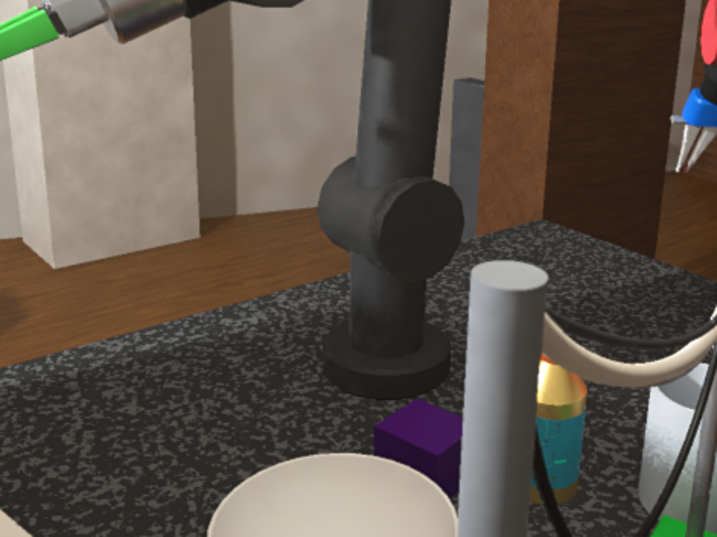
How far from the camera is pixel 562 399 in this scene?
28.05 inches

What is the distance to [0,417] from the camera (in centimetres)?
88.4

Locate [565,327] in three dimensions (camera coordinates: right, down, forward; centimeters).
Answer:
(7.4, 2.1, 30.6)

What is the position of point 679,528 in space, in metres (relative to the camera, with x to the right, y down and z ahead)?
(0.257, 0.207, 0.693)

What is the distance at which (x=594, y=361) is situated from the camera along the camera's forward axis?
33.2cm

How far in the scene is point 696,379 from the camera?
0.75 metres

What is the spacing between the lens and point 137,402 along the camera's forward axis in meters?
0.91

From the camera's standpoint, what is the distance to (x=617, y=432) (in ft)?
2.78

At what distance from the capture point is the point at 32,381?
0.95 metres

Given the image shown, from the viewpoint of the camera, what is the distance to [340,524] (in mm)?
715

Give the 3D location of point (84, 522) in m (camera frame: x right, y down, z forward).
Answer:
(-0.218, 0.202, 0.737)

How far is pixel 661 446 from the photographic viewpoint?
70.7 cm
